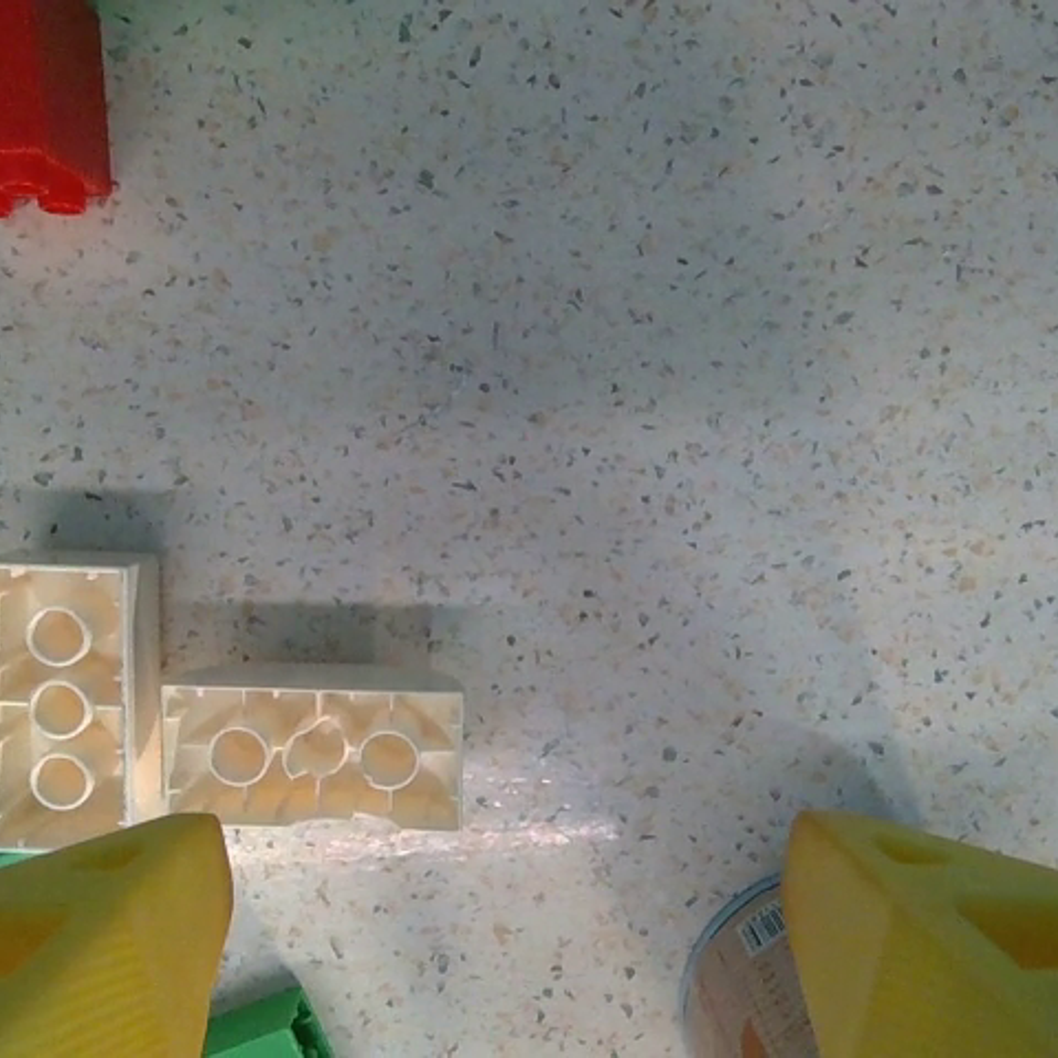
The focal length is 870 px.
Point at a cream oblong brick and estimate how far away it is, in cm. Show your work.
Position in the image: (272, 743)
Edge pixels: (163, 742), (460, 748)
Size in the image = √((460 - 163)² + (748 - 742)²) = 297 px
Real size ≈ 6.4 cm
Distance from the camera = focal length × real size / size in the image = 870 × 6.4 / 297 = 18.7 cm
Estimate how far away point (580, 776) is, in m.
0.208
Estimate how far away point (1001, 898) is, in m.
0.070
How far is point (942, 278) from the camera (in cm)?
19.5
